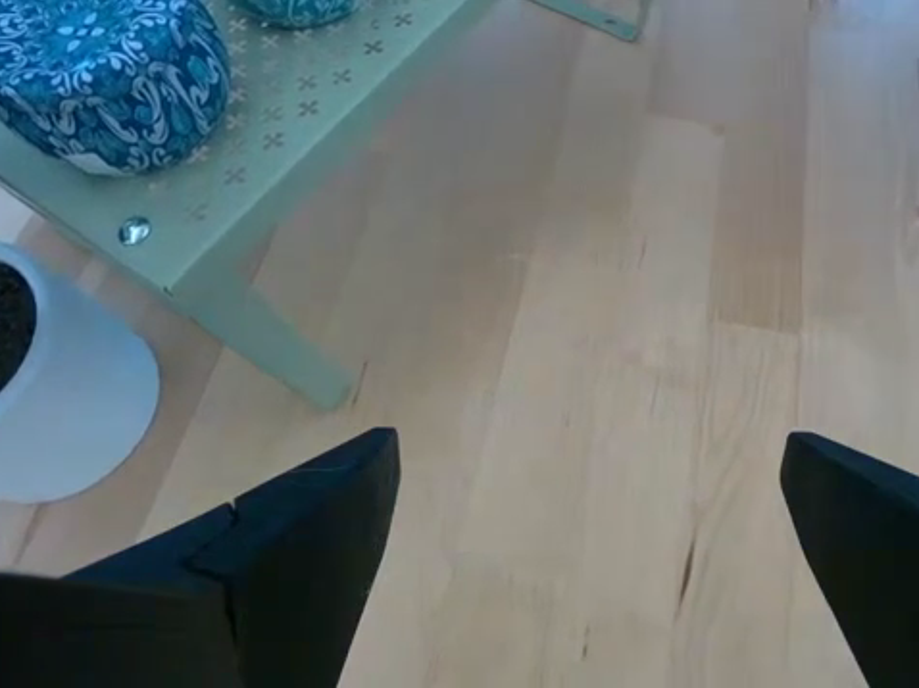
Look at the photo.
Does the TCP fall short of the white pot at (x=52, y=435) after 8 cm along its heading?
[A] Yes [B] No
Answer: A
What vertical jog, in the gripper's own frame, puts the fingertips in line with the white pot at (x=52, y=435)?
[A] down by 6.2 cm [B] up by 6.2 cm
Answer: A
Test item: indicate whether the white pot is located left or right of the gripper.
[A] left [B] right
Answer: A
